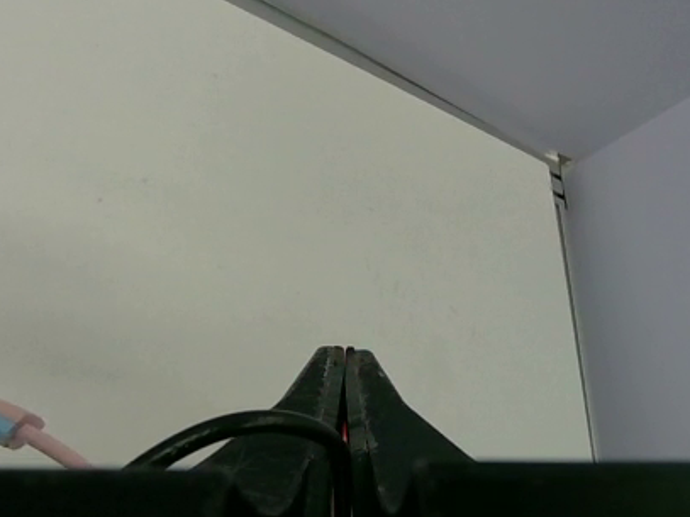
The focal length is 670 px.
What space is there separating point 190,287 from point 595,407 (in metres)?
0.491

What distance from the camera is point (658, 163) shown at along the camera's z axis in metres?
0.785

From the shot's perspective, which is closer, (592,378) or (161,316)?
(161,316)

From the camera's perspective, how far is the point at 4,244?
0.414 metres

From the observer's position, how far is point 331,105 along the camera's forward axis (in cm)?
64.0

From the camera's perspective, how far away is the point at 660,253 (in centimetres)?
75.0

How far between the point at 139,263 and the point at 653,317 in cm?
55.7

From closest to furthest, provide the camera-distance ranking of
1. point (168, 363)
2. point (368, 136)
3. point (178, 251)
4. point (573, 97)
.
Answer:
point (168, 363), point (178, 251), point (368, 136), point (573, 97)

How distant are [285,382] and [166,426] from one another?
9.8cm

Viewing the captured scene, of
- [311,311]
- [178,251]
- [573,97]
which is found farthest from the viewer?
[573,97]

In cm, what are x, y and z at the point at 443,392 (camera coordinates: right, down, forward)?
(8.6, 11.7, 58.4)

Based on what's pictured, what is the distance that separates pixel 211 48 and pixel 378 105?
184mm

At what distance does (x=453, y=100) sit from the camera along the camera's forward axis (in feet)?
2.564

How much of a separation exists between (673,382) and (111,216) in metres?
0.580

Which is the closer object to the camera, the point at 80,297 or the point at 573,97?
the point at 80,297

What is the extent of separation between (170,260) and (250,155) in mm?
127

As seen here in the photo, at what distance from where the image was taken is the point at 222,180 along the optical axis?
53.3 cm

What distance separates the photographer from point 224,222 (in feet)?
1.700

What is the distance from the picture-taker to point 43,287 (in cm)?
41.8

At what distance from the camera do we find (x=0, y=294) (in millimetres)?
402

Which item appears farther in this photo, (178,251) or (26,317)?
(178,251)

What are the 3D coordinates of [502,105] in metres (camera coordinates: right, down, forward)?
(0.186, -0.180, 0.791)

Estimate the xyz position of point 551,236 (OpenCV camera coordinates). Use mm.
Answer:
(241, -25, 779)
